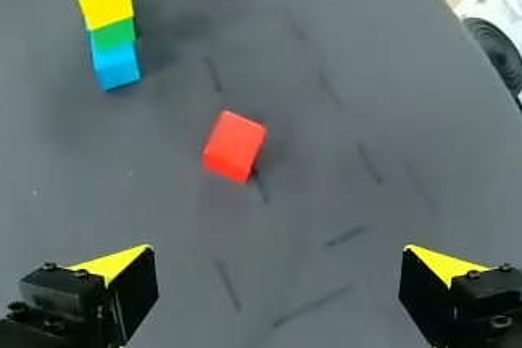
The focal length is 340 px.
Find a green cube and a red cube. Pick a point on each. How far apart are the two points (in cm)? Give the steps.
Green cube: pixel (116, 34), depth ~ 19.3 cm
Red cube: pixel (236, 142), depth ~ 20.4 cm
Difference in the image plane ~ 10.5 cm
Depth difference = 20.4 - 19.3 = 1.1 cm
Distance = sqrt(difference in the image plane**2 + depth difference**2) = sqrt(10.5**2 + 1.1**2) = 10.6 cm
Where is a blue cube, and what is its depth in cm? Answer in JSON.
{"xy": [116, 66], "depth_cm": 21.2}
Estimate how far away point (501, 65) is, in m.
0.96
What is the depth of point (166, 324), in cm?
17.6
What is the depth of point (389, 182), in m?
0.25
